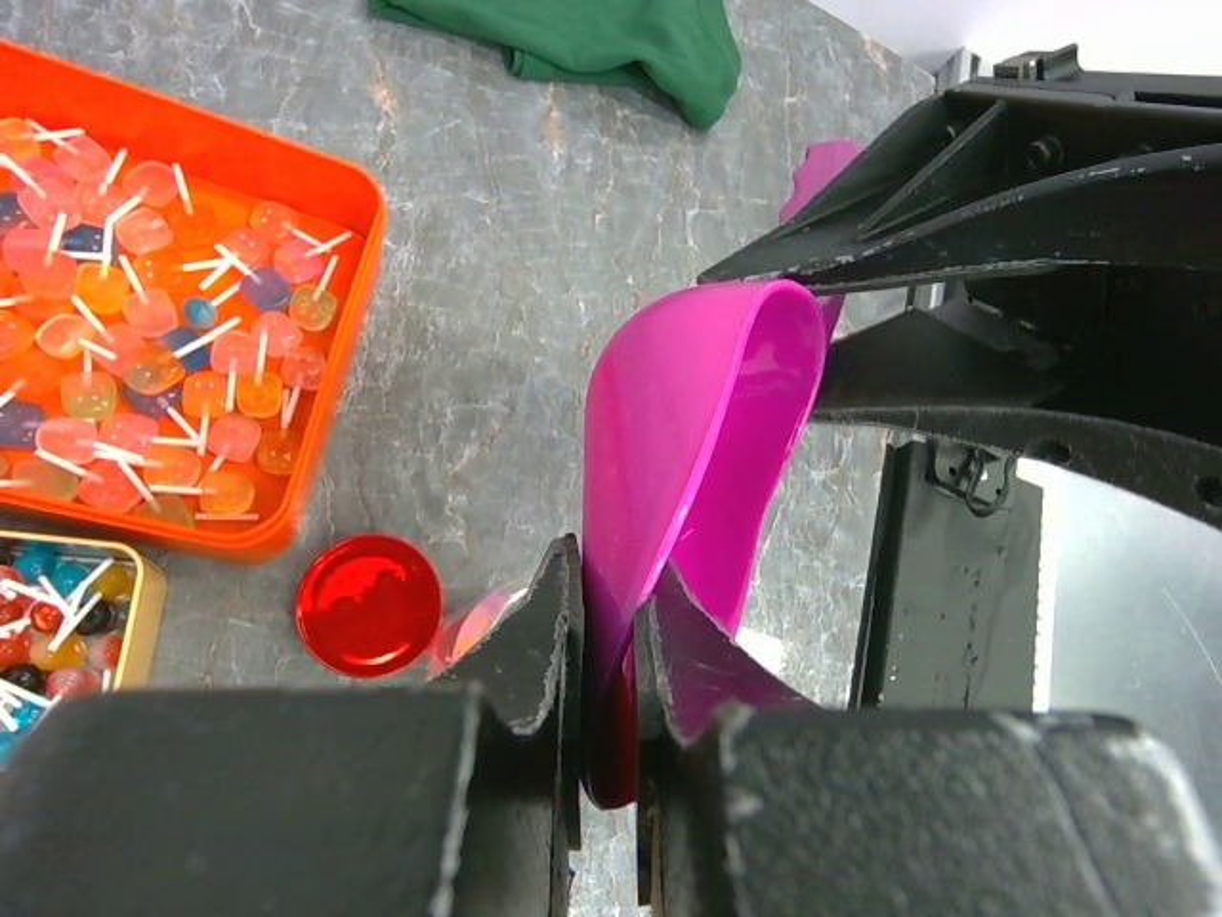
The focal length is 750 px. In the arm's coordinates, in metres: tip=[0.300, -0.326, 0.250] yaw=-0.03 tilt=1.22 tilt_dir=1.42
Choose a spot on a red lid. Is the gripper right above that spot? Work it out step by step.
Red lid: pixel (371, 593)
Spot straight below the gripper: (613, 554)
Error right in the image ≈ -0.046 m
Error up in the image ≈ 0.023 m, after correcting for the viewing angle (in raw pixels, the point is below the landing spot)
Image right, in the arm's axes = (cos(yaw), sin(yaw)) = (cos(-0.03), sin(-0.03)) = (1.000, -0.030)
Image up, in the arm's axes = (-sin(yaw), cos(yaw)) = (0.030, 1.000)
Move = error right · image right + error up · image up = -0.046 · (1.000, -0.030) + 0.023 · (0.030, 1.000) = (-0.045, 0.024) m
Target = tip + move = (0.300, -0.326) + (-0.045, 0.024) = (0.255, -0.302) m
Length of the move = √((-0.045)² + 0.024²) = 0.051 m
Lined up (within 0.02 m)? 0.051 ≥ 0.02, so no
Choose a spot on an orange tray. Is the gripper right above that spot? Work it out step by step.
Orange tray: pixel (239, 163)
Spot straight below the gripper: (613, 554)
Error right in the image ≈ -0.127 m
Error up in the image ≈ 0.219 m
Image right, in the arm's axes = (cos(yaw), sin(yaw)) = (cos(-0.03), sin(-0.03)) = (1.000, -0.030)
Image up, in the arm's axes = (-sin(yaw), cos(yaw)) = (0.030, 1.000)
Move = error right · image right + error up · image up = -0.127 · (1.000, -0.030) + 0.219 · (0.030, 1.000) = (-0.120, 0.223) m
Target = tip + move = (0.300, -0.326) + (-0.120, 0.223) = (0.180, -0.103) m
Length of the move = √((-0.120)² + 0.223²) = 0.253 m
Lined up (within 0.02 m)? 0.253 ≥ 0.02, so no
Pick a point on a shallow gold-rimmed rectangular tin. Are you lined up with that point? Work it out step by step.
Shallow gold-rimmed rectangular tin: pixel (146, 602)
Spot straight below the gripper: (613, 554)
Error right in the image ≈ -0.129 m
Error up in the image ≈ 0.010 m, after correcting for the viewing angle (in raw pixels, the point is below the landing spot)
Image right, in the arm's axes = (cos(yaw), sin(yaw)) = (cos(-0.03), sin(-0.03)) = (1.000, -0.030)
Image up, in the arm's axes = (-sin(yaw), cos(yaw)) = (0.030, 1.000)
Move = error right · image right + error up · image up = -0.129 · (1.000, -0.030) + 0.010 · (0.030, 1.000) = (-0.129, 0.014) m
Target = tip + move = (0.300, -0.326) + (-0.129, 0.014) = (0.171, -0.312) m
Length of the move = √((-0.129)² + 0.014²) = 0.130 m
Lined up (within 0.02 m)? 0.130 ≥ 0.02, so no
